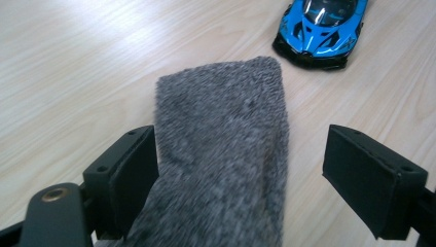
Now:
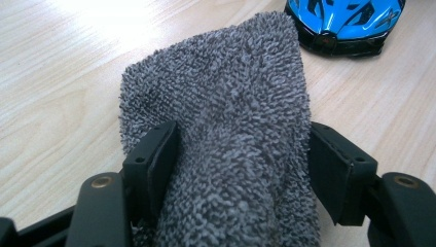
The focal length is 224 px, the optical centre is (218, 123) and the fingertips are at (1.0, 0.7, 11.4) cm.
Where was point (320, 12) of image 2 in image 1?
[302, 37]
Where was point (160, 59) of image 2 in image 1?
[189, 74]
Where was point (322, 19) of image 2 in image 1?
[303, 42]
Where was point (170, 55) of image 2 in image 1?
[196, 72]
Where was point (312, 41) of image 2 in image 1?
[296, 58]
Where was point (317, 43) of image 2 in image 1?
[299, 59]
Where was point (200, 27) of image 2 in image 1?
[209, 52]
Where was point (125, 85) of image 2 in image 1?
[161, 89]
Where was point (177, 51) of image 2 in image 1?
[202, 71]
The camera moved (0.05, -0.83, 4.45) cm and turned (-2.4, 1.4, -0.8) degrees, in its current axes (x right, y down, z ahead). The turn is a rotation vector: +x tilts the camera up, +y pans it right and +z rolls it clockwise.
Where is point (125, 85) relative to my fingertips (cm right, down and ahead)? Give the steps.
In image 1: (161, 89)
Lens distortion: small
Corrected for the turn = (161, 89) rotated by (2.4, -1.4, 0.8) degrees = (155, 78)
Disparity in x = 155 − 125 = 30 px
Pixels from centre = 155 − 218 = -63 px
Depth = (focal length × move right − pixels from centre × move ahead) ÷ disparity = (224 × 0.05 − (-63) × 4.45) ÷ 30 = (11.2 − (-280.35)) ÷ 30 = 291.55 ÷ 30 = 9.7 cm
Right of the camera = (x − centre x) × depth ÷ focal length = (125 − 218) × 9.7 ÷ 224 = -4.0 cm
Down from the camera = (y − centre y) × depth ÷ focal length = (85 − 123) × 9.7 ÷ 224 = -1.6 cm
From the fingertips = (right, down, depth) − fingertips = (-4.0, -1.6, 9.7) − (1.0, 0.7, 11.4) = (-5.0, -2.3, -1.7) cm
Between the fingers? no
